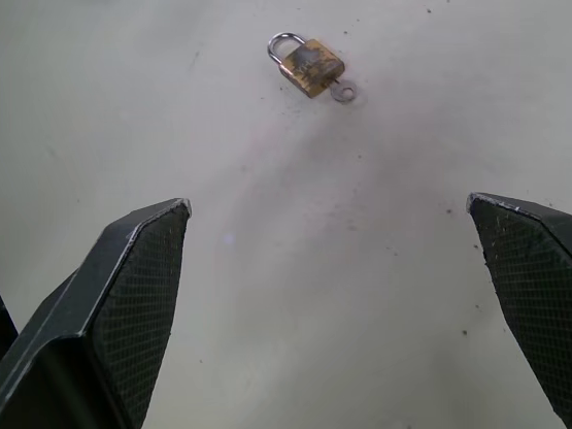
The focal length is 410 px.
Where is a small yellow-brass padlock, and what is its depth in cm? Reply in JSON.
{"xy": [312, 67], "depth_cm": 17.7}
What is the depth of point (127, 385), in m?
0.064
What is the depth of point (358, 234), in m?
0.150
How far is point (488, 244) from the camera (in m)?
0.097
